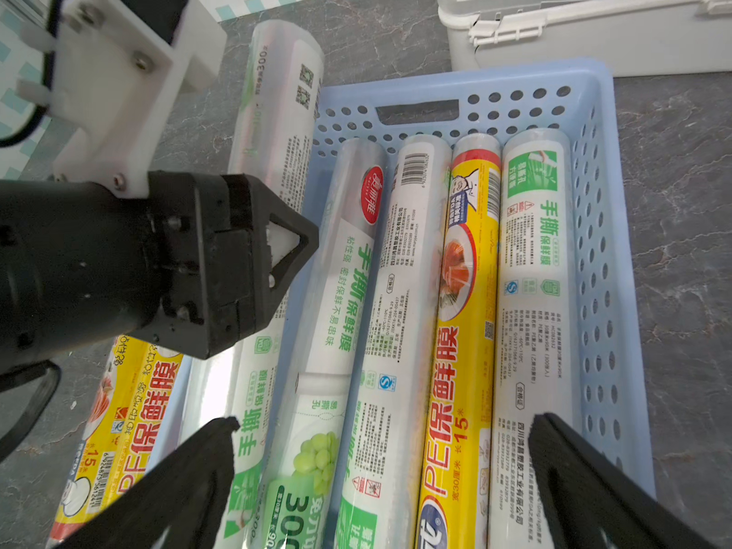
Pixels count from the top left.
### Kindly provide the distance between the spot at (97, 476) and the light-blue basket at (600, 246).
39.4 centimeters

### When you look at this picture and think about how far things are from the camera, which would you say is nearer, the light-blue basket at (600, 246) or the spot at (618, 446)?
the spot at (618, 446)

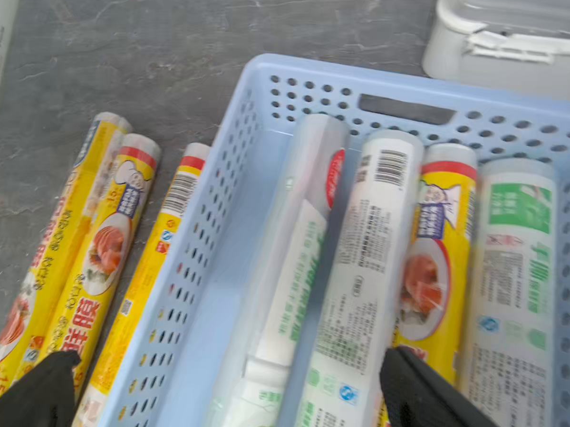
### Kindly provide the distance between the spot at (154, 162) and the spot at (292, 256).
16.8 centimeters

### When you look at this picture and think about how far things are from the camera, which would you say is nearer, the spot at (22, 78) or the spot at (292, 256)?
the spot at (292, 256)

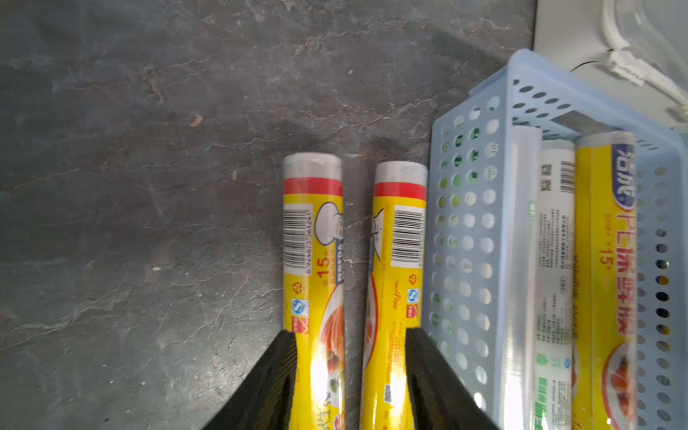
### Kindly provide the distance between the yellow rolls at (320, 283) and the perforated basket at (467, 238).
10.4 centimeters

